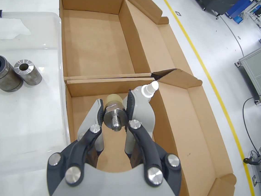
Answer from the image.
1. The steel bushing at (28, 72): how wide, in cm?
approx. 3.8 cm
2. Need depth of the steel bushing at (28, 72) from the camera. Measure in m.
approx. 0.223 m
